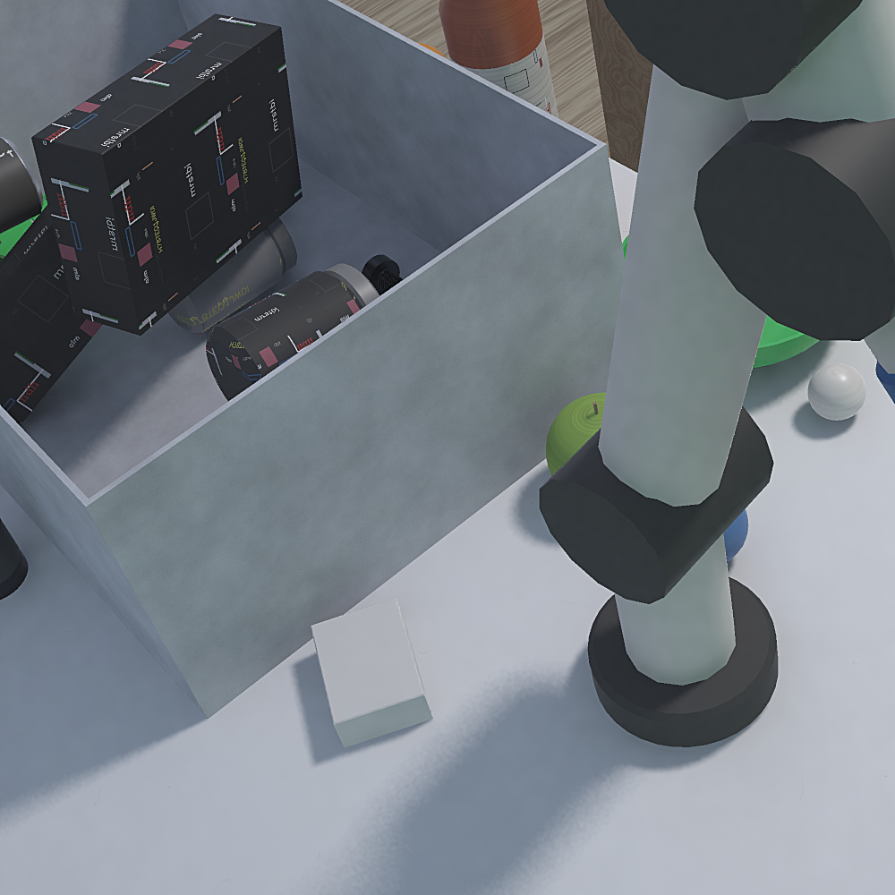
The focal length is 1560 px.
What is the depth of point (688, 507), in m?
0.81
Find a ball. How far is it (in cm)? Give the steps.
Position in the image: (837, 391)
Edges: (807, 392), (865, 392)
Size in pixels = 865 − 807 = 58 px
Physical size ≈ 3.9 cm
Distance from the camera = focal length × physical size / size in pixels = 1560 × 3.9 / 58 = 104.9 cm
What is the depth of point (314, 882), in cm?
93.5
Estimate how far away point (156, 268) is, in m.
1.12
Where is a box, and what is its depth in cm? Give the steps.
Position in the image: (171, 171)
Edges: (116, 79), (234, 255)
Size in pixels = √((234 − 116)² + (255 − 79)²) = 212 px
Physical size ≈ 16.1 cm
Distance from the camera = focal length × physical size / size in pixels = 1560 × 16.1 / 212 = 118.5 cm
